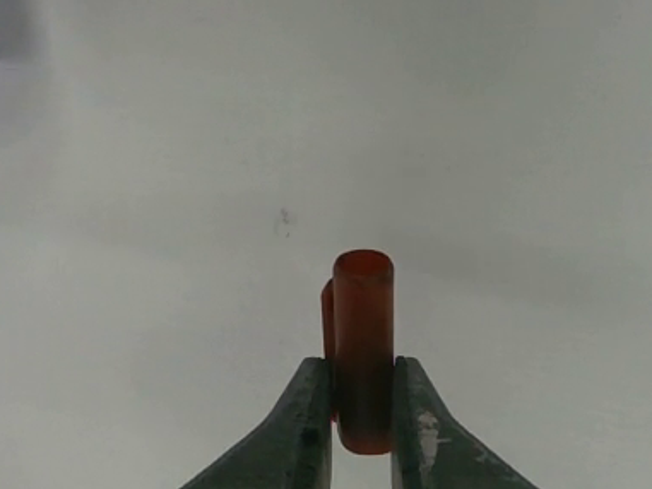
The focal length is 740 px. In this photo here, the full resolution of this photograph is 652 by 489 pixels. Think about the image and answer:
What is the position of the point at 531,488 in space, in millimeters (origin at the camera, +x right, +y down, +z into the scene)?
(23, 27, 79)

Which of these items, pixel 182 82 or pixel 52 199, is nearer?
pixel 182 82

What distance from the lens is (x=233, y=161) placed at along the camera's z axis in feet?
0.603

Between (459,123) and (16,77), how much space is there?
116 mm

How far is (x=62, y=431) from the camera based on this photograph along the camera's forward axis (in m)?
0.263

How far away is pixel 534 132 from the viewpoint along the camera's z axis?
0.502 ft

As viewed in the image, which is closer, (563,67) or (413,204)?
(563,67)

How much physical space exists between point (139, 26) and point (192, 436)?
12.9cm

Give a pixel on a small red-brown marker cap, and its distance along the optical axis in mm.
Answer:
(361,324), 133 mm

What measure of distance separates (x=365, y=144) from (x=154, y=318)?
9.0 centimetres

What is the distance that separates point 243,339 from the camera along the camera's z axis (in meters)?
0.210

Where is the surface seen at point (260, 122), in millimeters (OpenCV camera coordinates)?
(-15, -29, 176)

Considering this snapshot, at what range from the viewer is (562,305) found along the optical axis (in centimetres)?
16.9

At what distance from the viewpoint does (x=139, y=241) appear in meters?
0.208

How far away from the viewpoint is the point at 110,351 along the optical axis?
0.234 metres

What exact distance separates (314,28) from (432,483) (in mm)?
109

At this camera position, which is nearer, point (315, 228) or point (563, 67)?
point (563, 67)

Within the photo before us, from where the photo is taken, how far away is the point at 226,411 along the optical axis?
22.7 cm
